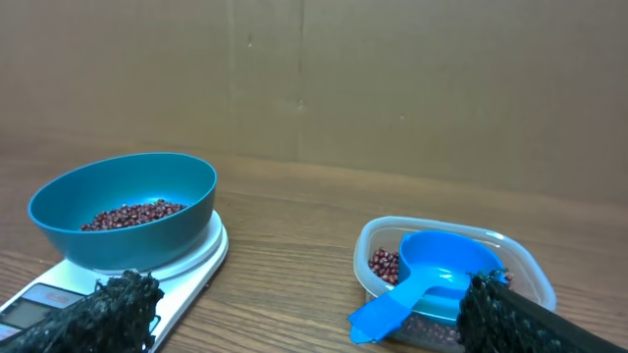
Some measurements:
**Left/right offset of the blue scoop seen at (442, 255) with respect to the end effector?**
131 mm to the right.

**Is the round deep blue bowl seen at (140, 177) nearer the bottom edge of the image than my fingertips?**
No.

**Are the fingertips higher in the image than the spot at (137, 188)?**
No.

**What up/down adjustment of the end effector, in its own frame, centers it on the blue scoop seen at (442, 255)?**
136 mm down.

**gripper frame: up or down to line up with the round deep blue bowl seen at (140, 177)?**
Down.

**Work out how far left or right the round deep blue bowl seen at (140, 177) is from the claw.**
214 mm to the left.

